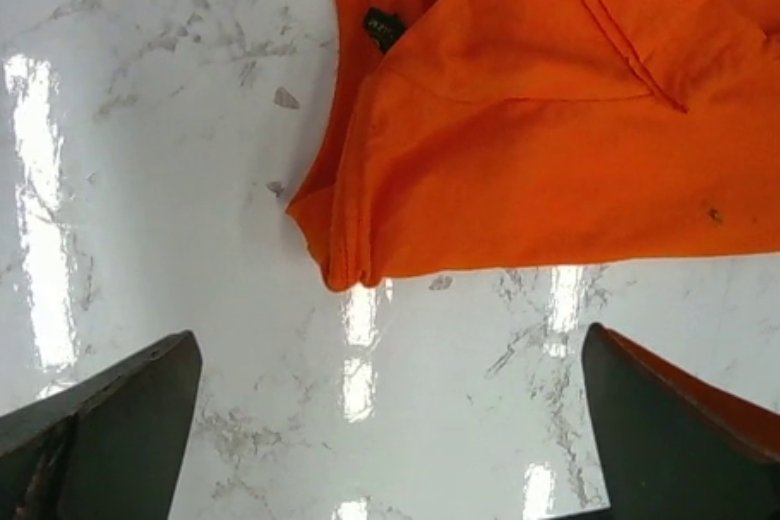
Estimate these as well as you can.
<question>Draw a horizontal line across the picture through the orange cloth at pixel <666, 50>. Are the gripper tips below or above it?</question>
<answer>below</answer>
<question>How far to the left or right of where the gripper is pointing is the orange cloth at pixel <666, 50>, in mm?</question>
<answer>123 to the right</answer>
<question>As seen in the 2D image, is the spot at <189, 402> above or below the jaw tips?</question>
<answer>below</answer>
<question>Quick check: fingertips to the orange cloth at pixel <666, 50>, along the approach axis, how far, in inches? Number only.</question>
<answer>7.1</answer>
